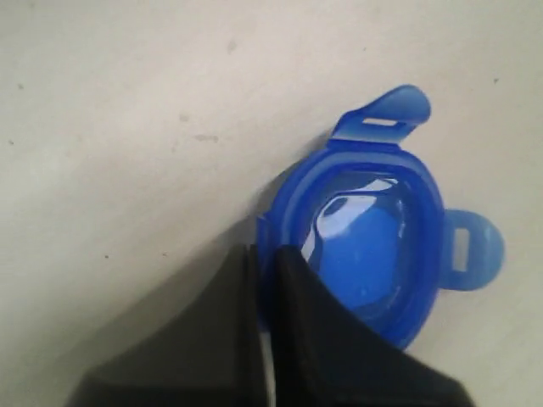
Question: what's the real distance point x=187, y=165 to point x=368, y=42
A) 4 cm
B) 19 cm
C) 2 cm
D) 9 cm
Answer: D

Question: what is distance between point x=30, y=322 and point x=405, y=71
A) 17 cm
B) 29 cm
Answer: A

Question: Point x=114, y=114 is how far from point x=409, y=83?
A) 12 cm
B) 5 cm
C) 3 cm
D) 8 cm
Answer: A

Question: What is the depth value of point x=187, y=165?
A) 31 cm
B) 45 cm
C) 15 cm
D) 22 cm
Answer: C

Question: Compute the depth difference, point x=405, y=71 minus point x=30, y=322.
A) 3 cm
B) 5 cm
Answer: A

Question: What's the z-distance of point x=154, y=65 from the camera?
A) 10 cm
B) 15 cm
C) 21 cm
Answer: B

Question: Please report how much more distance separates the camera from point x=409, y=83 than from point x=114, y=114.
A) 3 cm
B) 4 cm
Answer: A

